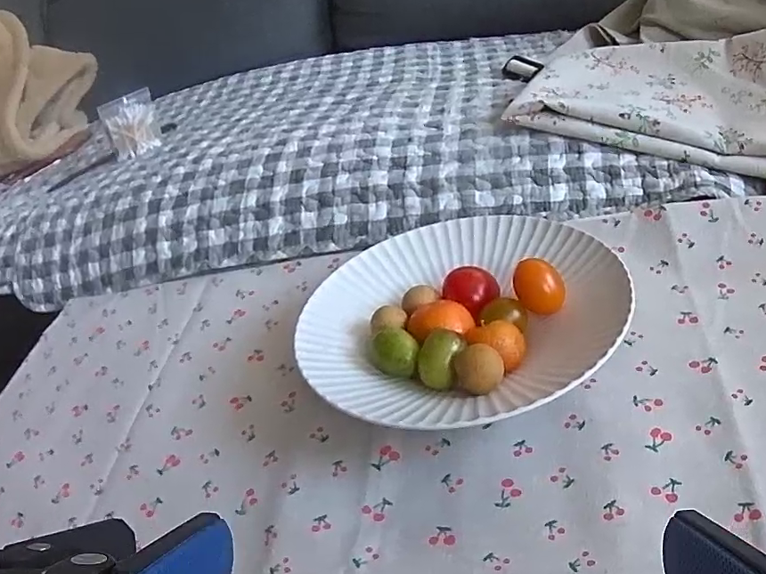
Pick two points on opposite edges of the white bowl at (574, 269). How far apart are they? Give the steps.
Physical span: about 21.1 cm
Opposite edges: (293, 350), (634, 297)
Apparent span = sqrt((634 - 293)^2 + (350 - 297)^2) = 345 px
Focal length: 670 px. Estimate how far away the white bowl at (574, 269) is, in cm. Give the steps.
Distance = focal length * physical span / apparent span = 670 * 21.1 / 345 = 41.0 cm
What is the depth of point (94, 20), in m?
0.976
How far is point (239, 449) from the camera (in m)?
0.410
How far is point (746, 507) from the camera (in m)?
0.304
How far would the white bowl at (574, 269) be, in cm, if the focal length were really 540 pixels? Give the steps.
Distance = focal length * physical span / apparent span = 540 * 21.1 / 345 = 33.0 cm
